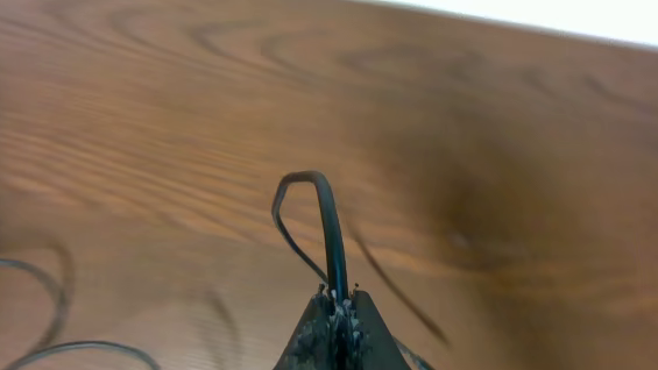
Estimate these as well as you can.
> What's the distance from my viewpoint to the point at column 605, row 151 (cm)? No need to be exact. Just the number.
43
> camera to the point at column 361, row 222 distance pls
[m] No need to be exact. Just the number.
0.40
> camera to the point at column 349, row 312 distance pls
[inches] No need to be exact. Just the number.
3
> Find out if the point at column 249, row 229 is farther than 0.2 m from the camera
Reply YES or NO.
YES.
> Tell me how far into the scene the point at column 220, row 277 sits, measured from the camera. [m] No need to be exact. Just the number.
0.38
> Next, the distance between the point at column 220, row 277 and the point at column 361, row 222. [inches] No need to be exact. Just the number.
6
